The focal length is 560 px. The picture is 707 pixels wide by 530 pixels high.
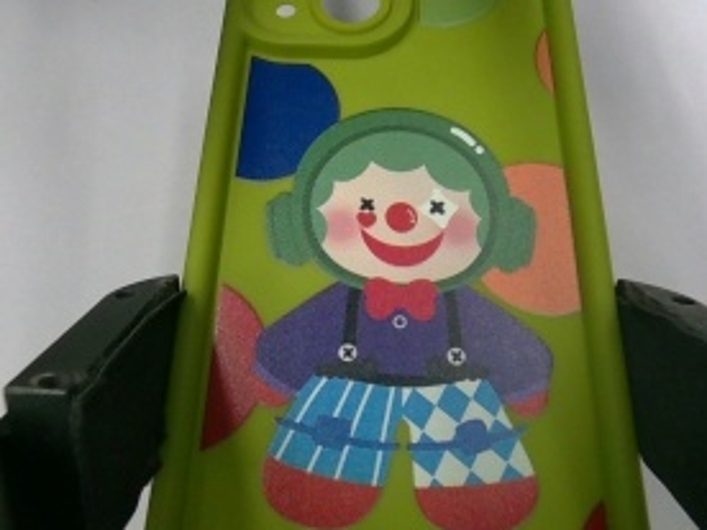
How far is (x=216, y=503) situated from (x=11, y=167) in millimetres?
166

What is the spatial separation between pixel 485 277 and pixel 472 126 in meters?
0.028

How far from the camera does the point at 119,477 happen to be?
6.6 centimetres

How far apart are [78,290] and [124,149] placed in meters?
0.052

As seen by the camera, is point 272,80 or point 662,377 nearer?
point 662,377

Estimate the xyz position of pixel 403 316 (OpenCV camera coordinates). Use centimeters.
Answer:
(0.8, 0.8, 8.5)

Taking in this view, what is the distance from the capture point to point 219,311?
0.279 ft

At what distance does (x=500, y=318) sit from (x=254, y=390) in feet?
0.126

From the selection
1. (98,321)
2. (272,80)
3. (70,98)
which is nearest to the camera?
(98,321)

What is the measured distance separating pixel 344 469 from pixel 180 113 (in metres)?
0.159

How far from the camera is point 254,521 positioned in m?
0.074

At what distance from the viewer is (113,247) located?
17.8cm

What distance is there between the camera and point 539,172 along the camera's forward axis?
3.74 inches

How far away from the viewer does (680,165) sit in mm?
194

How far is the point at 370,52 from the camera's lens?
0.104 meters

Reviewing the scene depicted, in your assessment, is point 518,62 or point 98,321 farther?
point 518,62

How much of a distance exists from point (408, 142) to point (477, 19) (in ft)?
0.105

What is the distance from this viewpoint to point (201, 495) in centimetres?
7.5

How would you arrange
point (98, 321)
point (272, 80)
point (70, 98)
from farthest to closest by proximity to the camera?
point (70, 98) → point (272, 80) → point (98, 321)

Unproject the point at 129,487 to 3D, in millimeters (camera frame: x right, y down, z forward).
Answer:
(-28, 28, 69)

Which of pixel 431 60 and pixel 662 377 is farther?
pixel 431 60

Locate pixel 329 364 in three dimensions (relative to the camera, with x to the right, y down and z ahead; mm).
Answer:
(-4, 15, 82)

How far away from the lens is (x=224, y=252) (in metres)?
0.089
